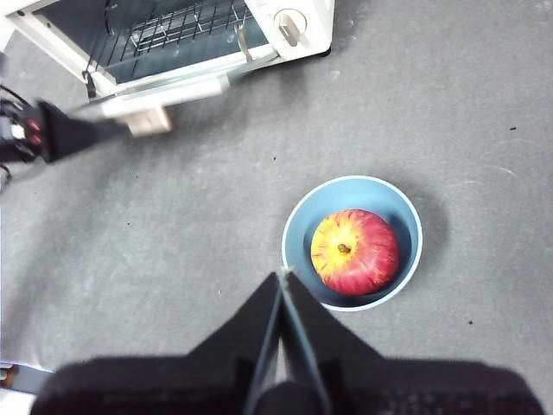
(1) Length of the straight line joining the spot at (185, 331) and the blue bowl seen at (302, 217), in millimetres?
Solution: 182
(2) Which is farther from the spot the photo was taken from, the spot at (363, 316) or the spot at (126, 41)?
Solution: spot at (126, 41)
(3) How far off is the blue bowl seen at (302, 217) from whoever took this picture, in millimetres?
Solution: 372
(4) Can you tell how far the spot at (275, 355) is from the camera, in millimetres?
Solution: 107
(5) The spot at (529, 149) vs the spot at (185, 331): is the first one nearer the camera?
Solution: Yes
(6) Based on this photo, what's the distance between the spot at (539, 118) and the spot at (412, 161), in millimetres?
Solution: 117
